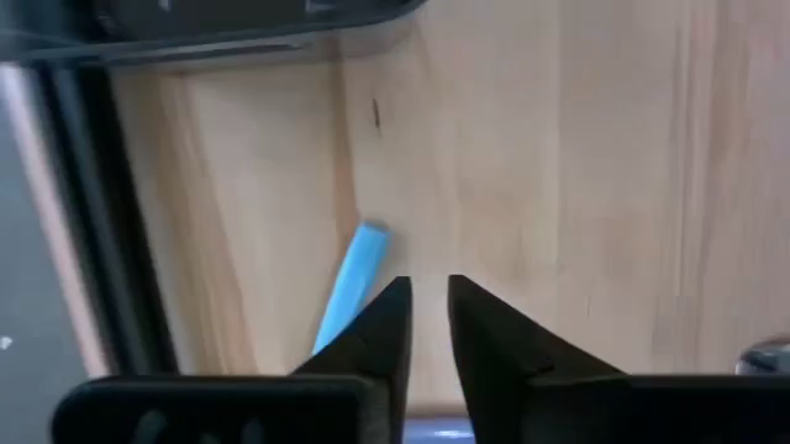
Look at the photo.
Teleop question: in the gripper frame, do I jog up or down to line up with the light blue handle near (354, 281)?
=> down
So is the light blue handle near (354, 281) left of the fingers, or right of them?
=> left
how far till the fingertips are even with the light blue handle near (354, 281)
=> 6.1 cm
